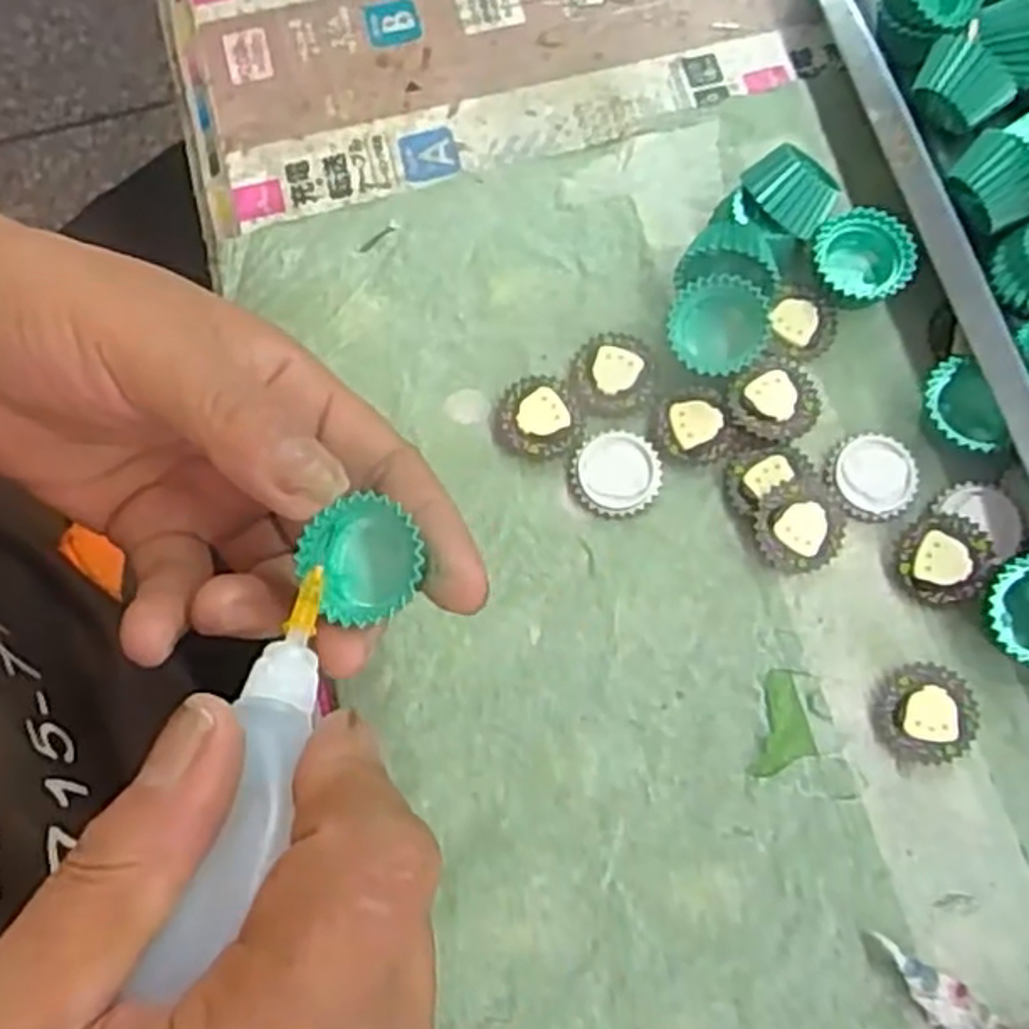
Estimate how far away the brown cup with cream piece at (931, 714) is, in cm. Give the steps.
Endpoints: (871, 714), (978, 714)
Actual size ≈ 3.2 cm
Size in the image = 978 - 871 = 107 px
Focal length ≈ 1000 px
Distance = focal length × actual size / size in the image = 1000 × 3.2 / 107 = 29.9 cm
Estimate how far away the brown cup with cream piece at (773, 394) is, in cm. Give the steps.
Endpoints: (726, 400), (821, 400)
Actual size ≈ 3.0 cm
Size in the image = 821 - 726 = 95 px
Distance = focal length × actual size / size in the image = 1000 × 3.0 / 95 = 31.6 cm
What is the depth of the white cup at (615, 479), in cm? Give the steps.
Endpoints: (567, 474), (662, 474)
Actual size ≈ 3.0 cm
Size in the image = 662 - 567 = 95 px
Distance = focal length × actual size / size in the image = 1000 × 3.0 / 95 = 31.6 cm
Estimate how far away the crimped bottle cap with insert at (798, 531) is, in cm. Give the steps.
Endpoints: (798, 479), (798, 573)
Actual size ≈ 2.9 cm
Size in the image = 573 - 479 = 94 px
Distance = focal length × actual size / size in the image = 1000 × 2.9 / 94 = 30.9 cm
